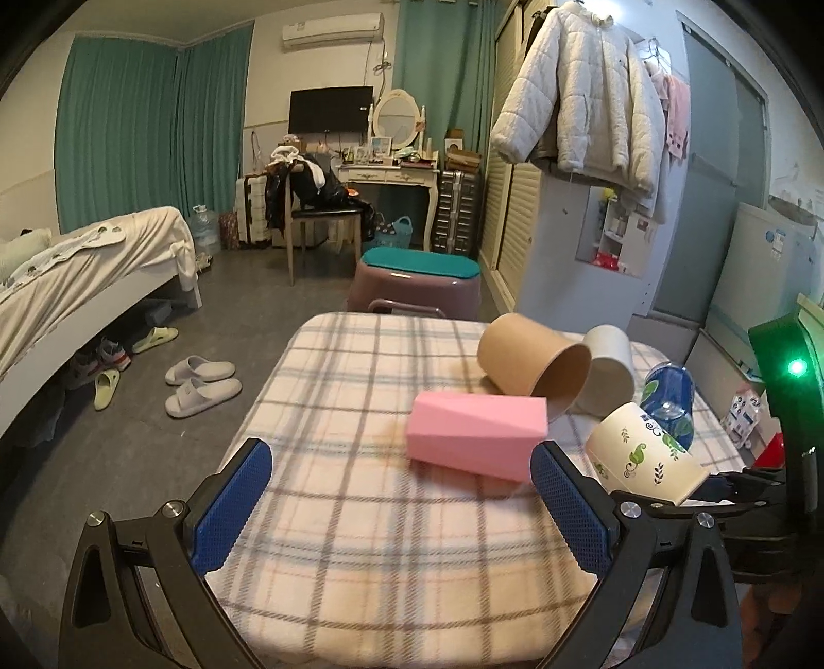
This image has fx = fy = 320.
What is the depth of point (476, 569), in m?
0.16
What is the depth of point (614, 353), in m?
0.26
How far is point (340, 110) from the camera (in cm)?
203.0
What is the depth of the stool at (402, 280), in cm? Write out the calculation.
Real size ≈ 31.9 cm
Edges: (353, 277), (480, 287)
Size in the image = sqrt((480 - 353)^2 + (287 - 277)^2) = 127 px
Depth = focal length * real size / size in the image = 320 * 31.9 / 127 = 80.4 cm
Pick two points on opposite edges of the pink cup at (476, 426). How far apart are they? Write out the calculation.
Real size ≈ 5.8 cm
Edges: (473, 474), (479, 393)
Size in the image = sqrt((479 - 473)^2 + (474 - 393)^2) = 81 px
